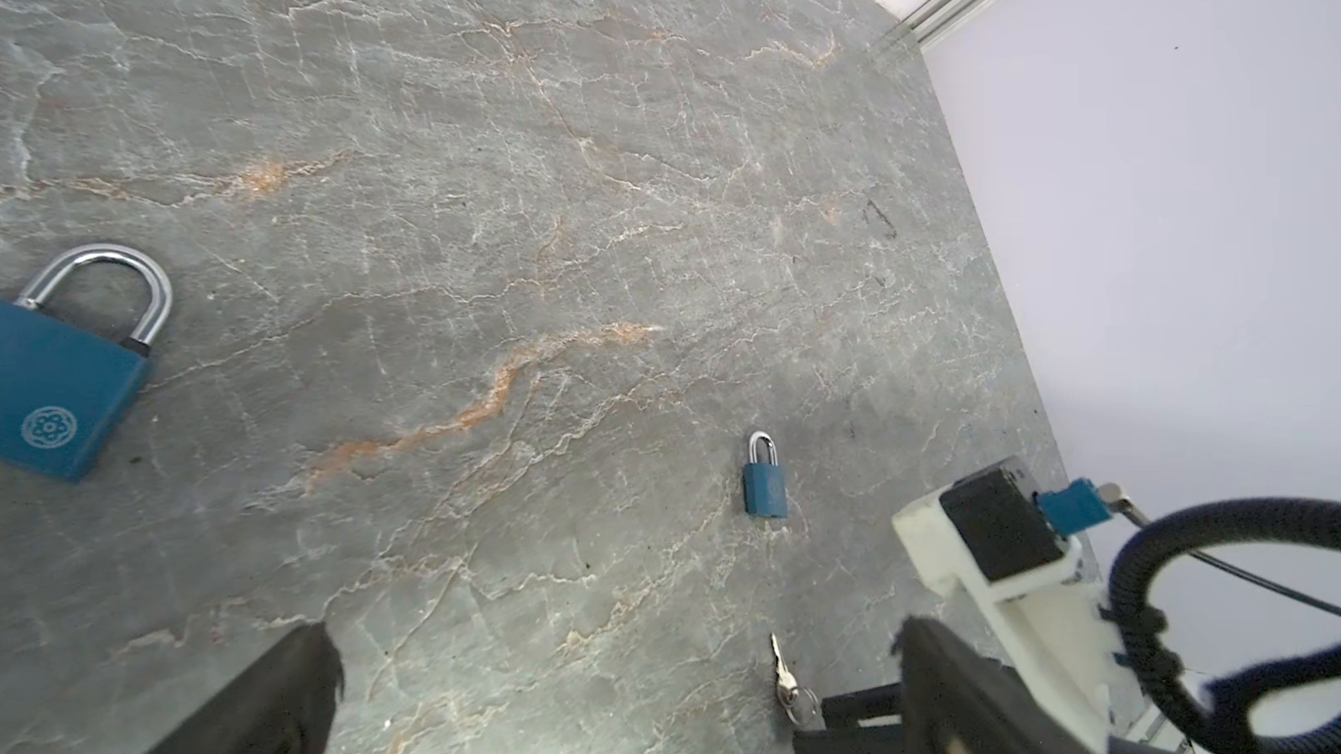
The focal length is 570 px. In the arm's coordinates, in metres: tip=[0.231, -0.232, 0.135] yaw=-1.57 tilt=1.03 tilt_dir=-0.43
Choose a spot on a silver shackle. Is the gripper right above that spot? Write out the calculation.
Silver shackle: pixel (94, 252)
Going straight down, the gripper lands at: (383, 642)
Gap right in the picture ≈ -0.101 m
Gap up in the picture ≈ 0.099 m
Picture right, in the arm's axes = (cos(yaw), sin(yaw)) = (cos(-1.57), sin(-1.57)) = (0.001, -1.000)
Picture up, in the arm's axes = (-sin(yaw), cos(yaw)) = (1.000, 0.001)
Move = gap right * picture right + gap up * picture up = -0.101 * (0.001, -1.000) + 0.099 * (1.000, 0.001) = (0.099, 0.101) m
Goal = tip + move = (0.231, -0.232) + (0.099, 0.101) = (0.330, -0.131) m
Length of the move = sqrt(0.099^2 + 0.101^2) = 0.141 m
Lined up (within 0.02 m)? 0.141 >= 0.02, so no
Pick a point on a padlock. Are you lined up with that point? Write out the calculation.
Padlock: pixel (27, 395)
Going straight down, the gripper lands at: (383, 642)
Gap right in the picture ≈ -0.102 m
Gap up in the picture ≈ 0.056 m
Picture right, in the arm's axes = (cos(yaw), sin(yaw)) = (cos(-1.57), sin(-1.57)) = (0.001, -1.000)
Picture up, in the arm's axes = (-sin(yaw), cos(yaw)) = (1.000, 0.001)
Move = gap right * picture right + gap up * picture up = -0.102 * (0.001, -1.000) + 0.056 * (1.000, 0.001) = (0.056, 0.102) m
Goal = tip + move = (0.231, -0.232) + (0.056, 0.102) = (0.287, -0.130) m
Length of the move = sqrt(0.056^2 + 0.102^2) = 0.116 m
Lined up (within 0.02 m)? 0.116 >= 0.02, so no
